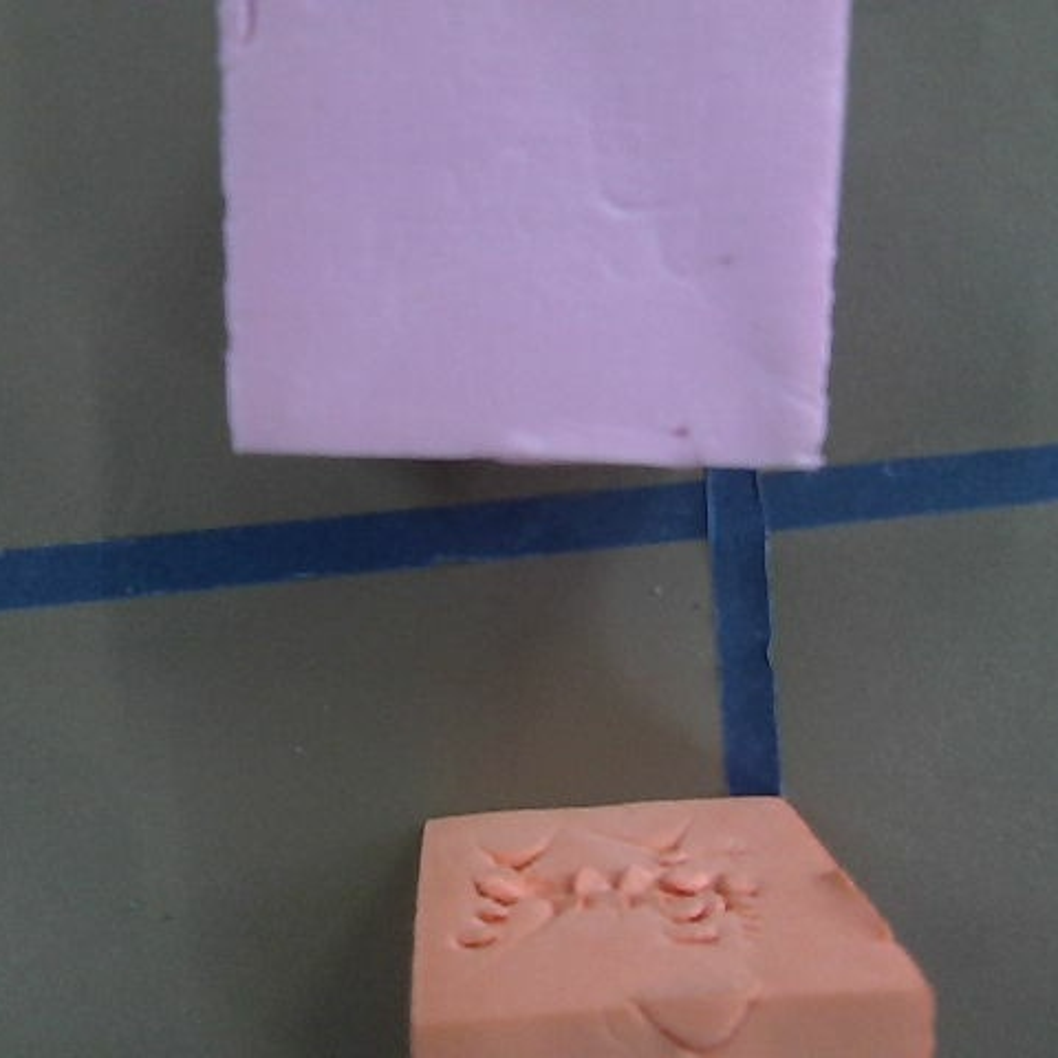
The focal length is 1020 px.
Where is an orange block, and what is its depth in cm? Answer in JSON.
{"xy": [662, 937], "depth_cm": 12.8}
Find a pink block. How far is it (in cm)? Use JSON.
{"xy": [527, 219], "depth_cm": 10.2}
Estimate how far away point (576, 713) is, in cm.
17.2
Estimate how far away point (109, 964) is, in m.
0.173
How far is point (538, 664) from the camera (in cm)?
17.0
